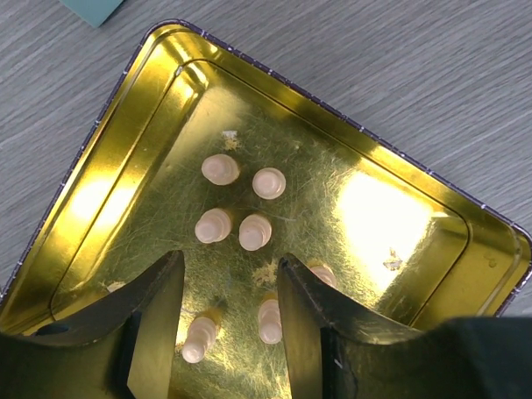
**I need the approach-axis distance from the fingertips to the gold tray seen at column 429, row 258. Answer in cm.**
2.1 centimeters in the pointing direction.

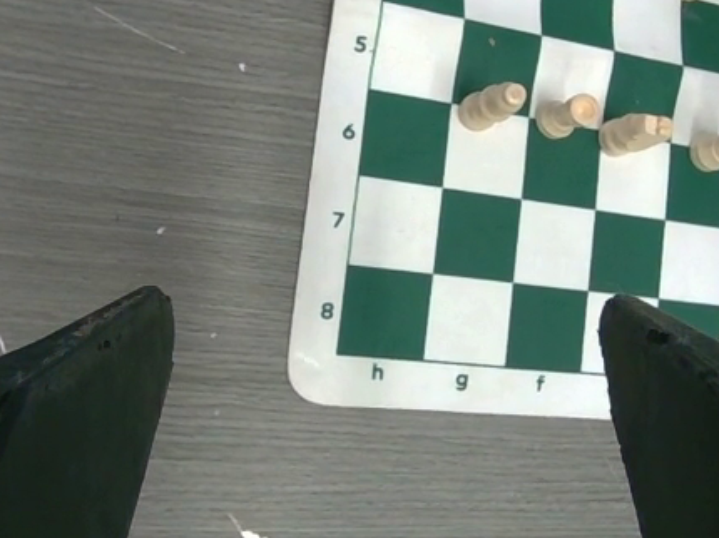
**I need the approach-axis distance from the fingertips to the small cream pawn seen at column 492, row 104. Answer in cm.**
13.9 centimeters in the pointing direction.

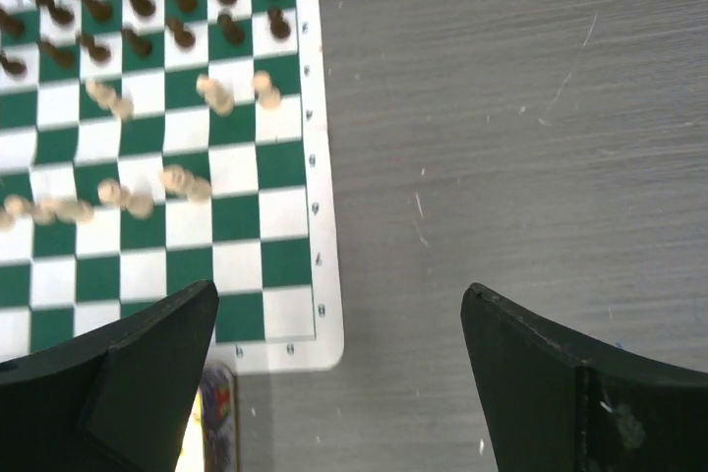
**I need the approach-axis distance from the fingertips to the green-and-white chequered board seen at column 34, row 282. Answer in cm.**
10.4 centimeters in the pointing direction.

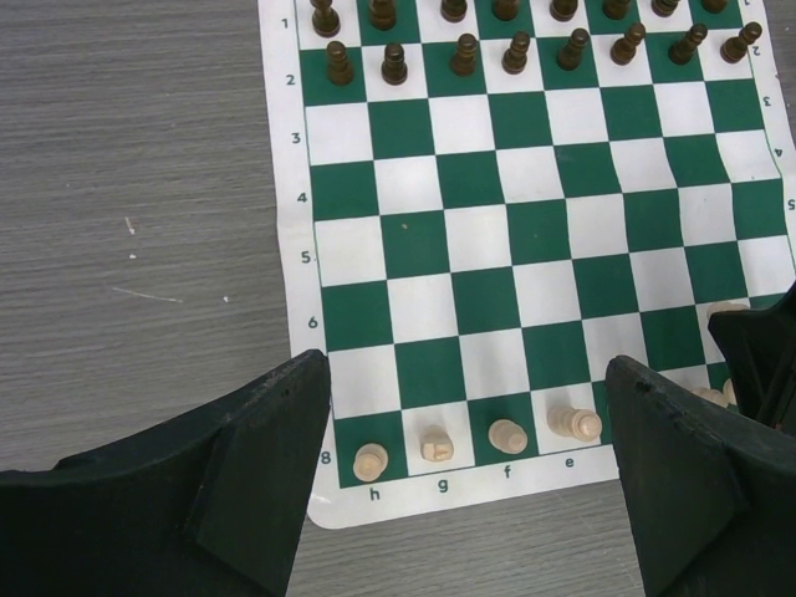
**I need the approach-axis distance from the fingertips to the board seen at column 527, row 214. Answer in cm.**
16.6 centimeters in the pointing direction.

